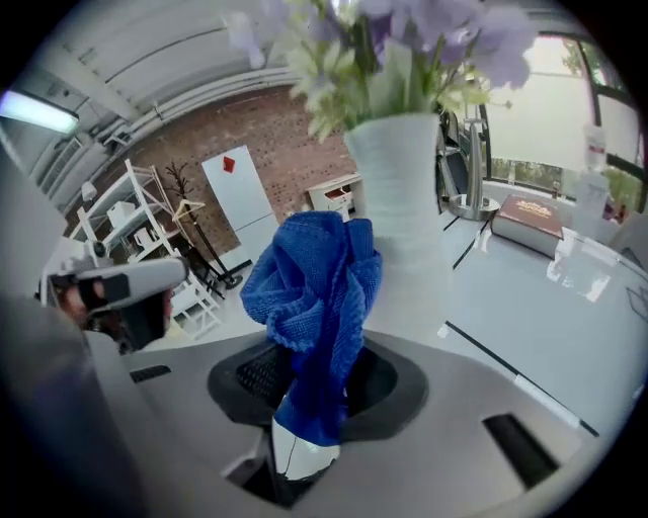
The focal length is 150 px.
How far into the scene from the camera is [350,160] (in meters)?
2.590

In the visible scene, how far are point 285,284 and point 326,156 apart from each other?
2883mm

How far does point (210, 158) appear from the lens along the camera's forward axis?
169.7 cm

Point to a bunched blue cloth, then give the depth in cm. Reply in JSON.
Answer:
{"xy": [316, 293], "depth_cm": 8.4}

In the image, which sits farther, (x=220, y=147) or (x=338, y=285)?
(x=220, y=147)

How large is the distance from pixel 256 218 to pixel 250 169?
0.575 meters

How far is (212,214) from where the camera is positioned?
2014 millimetres

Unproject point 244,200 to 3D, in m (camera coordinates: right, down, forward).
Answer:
(-0.920, -0.641, 1.620)

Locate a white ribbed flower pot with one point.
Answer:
[402, 212]

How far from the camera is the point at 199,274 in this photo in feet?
5.433

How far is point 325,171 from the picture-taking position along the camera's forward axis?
248.6 cm

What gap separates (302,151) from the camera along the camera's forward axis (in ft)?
7.220

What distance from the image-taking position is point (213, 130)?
154.3 cm

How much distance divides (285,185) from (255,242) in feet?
3.587

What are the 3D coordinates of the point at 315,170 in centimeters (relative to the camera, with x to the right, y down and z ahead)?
(-13.5, -145.2, 241.0)

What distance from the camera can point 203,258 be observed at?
1841mm

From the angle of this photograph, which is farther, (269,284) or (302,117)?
(302,117)

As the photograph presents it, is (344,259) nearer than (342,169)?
Yes

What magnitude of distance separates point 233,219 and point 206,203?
832 mm
